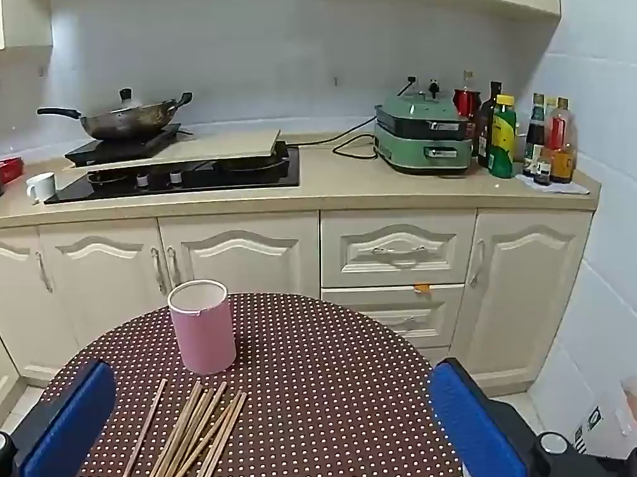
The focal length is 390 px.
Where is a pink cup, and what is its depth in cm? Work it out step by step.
Position in the image: (211, 341)
Opposite edges: (194, 280), (211, 374)
Size in pixels = √((211 - 194)² + (374 - 280)²) = 96 px
Actual size ≈ 13.1 cm
Distance from the camera = focal length · actual size / size in pixels = 390 · 13.1 / 96 = 53.2 cm
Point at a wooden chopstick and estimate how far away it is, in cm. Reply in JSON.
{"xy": [147, 421], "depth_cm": 43.1}
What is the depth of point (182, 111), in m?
1.346
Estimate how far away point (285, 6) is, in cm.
114.8
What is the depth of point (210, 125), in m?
1.359
